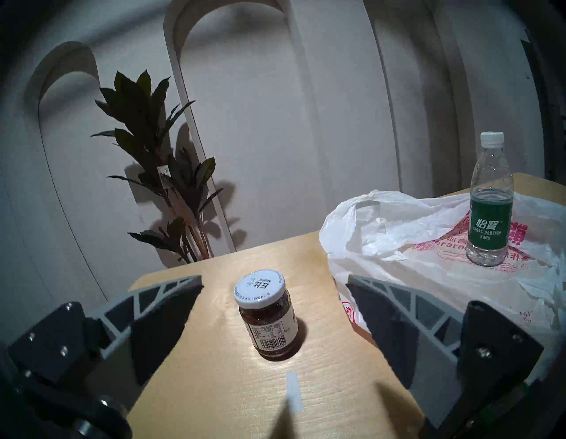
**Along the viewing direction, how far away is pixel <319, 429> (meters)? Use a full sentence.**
The z-distance from the camera to pixel <319, 429> is 0.150 meters.

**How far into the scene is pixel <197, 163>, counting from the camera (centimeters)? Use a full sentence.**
Pixel <197, 163> appears at a camera distance of 133.0 centimeters.

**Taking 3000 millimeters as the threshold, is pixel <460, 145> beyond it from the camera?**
Nope.

